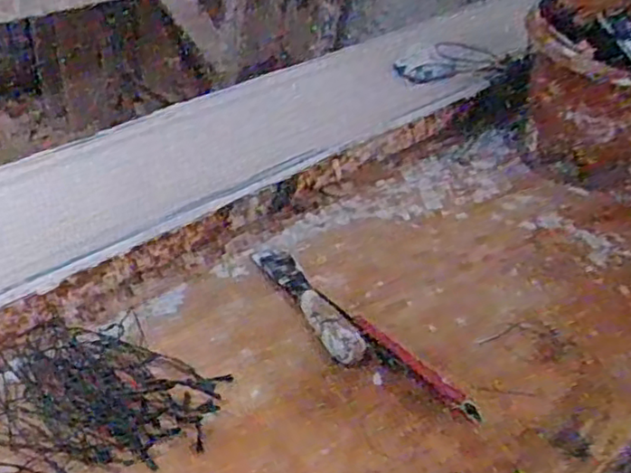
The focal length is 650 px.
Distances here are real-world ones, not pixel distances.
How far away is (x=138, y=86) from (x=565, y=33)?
192.6 cm

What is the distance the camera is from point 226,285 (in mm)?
655

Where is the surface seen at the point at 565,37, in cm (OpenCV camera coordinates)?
(26.5, -21.1, 84.3)

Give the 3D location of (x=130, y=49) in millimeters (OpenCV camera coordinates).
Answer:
(-684, -674, 2406)

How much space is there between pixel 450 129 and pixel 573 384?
42.8cm

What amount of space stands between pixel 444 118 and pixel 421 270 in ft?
0.951

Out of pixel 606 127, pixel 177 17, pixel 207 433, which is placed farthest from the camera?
pixel 177 17

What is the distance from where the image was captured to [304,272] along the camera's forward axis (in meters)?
0.697

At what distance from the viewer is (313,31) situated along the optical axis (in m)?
2.425

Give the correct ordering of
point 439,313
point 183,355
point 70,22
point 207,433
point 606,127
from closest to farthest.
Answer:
point 207,433 < point 183,355 < point 439,313 < point 606,127 < point 70,22

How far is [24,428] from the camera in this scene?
1.519ft

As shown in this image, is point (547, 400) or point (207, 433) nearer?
point (207, 433)

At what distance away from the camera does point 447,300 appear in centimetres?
69.6

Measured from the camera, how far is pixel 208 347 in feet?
1.892

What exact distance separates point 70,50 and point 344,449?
2.310 m

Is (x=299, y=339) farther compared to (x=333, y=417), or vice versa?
(x=299, y=339)

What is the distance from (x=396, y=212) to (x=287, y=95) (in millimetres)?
232

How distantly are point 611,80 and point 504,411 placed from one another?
0.421m

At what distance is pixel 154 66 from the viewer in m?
2.392

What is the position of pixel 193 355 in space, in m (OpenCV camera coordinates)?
(-0.109, 0.108, 0.564)

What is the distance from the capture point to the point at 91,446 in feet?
1.524

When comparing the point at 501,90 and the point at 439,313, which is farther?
the point at 501,90

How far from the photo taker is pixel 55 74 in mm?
2472
